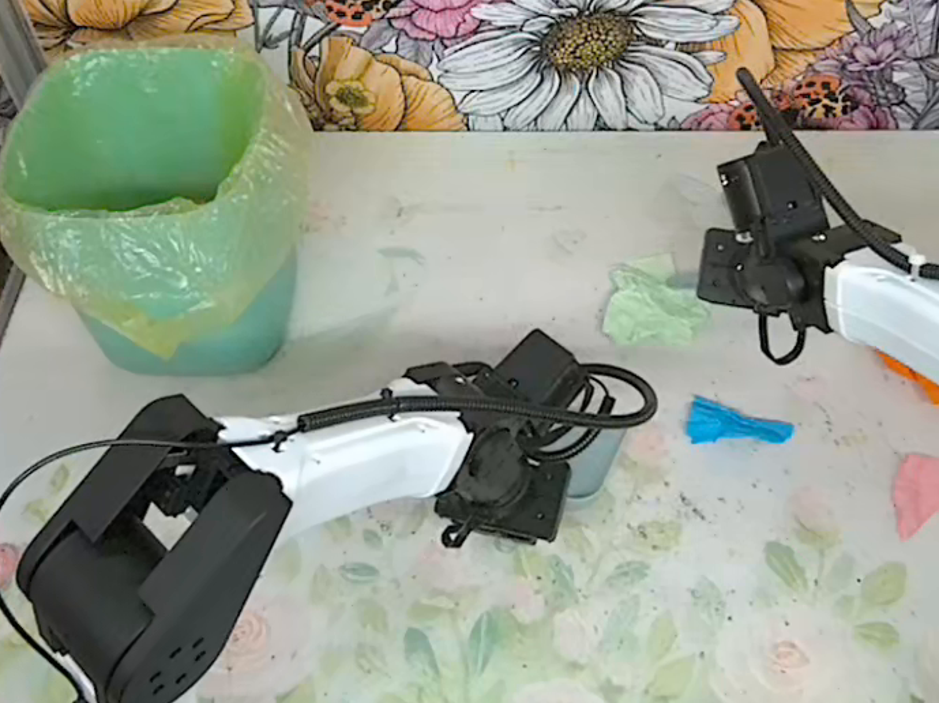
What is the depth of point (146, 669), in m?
0.47
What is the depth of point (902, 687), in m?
0.84
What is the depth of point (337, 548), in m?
0.91
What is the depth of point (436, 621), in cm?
87.1
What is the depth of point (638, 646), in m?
0.86
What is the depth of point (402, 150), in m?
1.25
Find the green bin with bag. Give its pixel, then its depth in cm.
(142, 184), 106.0 cm
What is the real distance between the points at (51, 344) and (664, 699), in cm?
67.0
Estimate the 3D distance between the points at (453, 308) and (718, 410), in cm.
29.2
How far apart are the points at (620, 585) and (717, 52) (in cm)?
60.3
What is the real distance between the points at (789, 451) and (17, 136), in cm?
74.8
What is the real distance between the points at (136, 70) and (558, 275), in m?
0.47
